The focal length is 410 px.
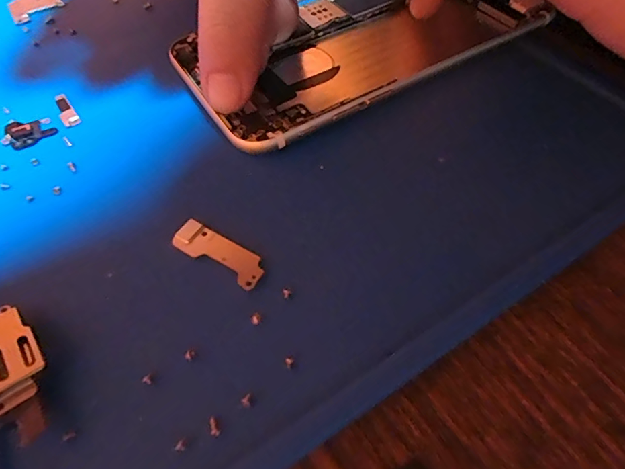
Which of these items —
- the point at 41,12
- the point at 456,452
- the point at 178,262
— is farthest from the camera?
the point at 41,12

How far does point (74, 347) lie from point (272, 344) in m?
0.04

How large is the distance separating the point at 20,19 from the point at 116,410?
0.17 metres

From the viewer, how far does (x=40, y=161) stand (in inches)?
4.88

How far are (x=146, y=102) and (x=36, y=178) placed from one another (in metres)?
0.04

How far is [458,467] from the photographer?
75 mm

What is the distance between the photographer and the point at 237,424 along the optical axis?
0.262ft

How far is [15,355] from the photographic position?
0.278 ft

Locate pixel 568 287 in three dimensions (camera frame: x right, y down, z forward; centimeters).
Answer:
(6.0, 1.2, 9.4)

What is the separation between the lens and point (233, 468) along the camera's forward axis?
0.07m

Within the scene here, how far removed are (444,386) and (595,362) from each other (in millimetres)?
33

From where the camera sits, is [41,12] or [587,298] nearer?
[587,298]

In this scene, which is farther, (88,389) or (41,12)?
(41,12)

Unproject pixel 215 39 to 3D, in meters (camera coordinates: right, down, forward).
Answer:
(-0.026, -0.052, 0.109)

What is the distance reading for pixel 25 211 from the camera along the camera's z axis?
114mm

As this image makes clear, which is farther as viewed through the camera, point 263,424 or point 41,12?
point 41,12

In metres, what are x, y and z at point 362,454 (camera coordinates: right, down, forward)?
(0.010, 0.041, 0.078)

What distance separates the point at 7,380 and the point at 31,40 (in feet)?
0.46

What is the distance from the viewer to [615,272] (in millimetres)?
95

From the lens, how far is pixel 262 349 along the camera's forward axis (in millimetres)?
88

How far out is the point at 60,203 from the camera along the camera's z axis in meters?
0.12

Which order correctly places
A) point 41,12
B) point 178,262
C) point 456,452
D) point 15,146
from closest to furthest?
point 456,452, point 178,262, point 15,146, point 41,12
